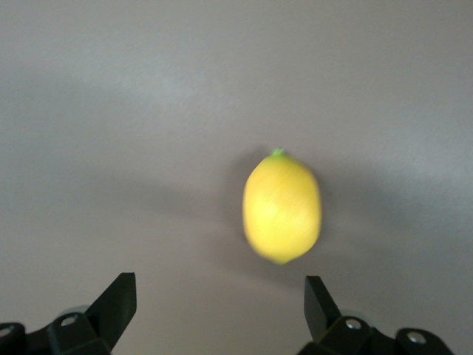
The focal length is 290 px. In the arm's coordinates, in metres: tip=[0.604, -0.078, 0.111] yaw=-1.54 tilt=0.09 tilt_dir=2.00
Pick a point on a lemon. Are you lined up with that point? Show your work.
Lemon: at (281, 196)
Going straight down, the gripper lands at: (238, 230)
Gap right in the picture ≈ 0.039 m
Gap up in the picture ≈ 0.042 m
Picture right, in the arm's axes = (cos(yaw), sin(yaw)) = (cos(-1.54), sin(-1.54)) = (0.031, -1.000)
Picture up, in the arm's axes = (-sin(yaw), cos(yaw)) = (1.000, 0.031)
Move = gap right × picture right + gap up × picture up = 0.039 × (0.031, -1.000) + 0.042 × (1.000, 0.031) = (0.043, -0.038) m
Target = tip + move = (0.604, -0.078) + (0.043, -0.038) = (0.647, -0.116) m
Length of the move = √(0.043² + (-0.038)²) = 0.057 m
Lined up (within 0.02 m)? 0.057 ≥ 0.02, so no
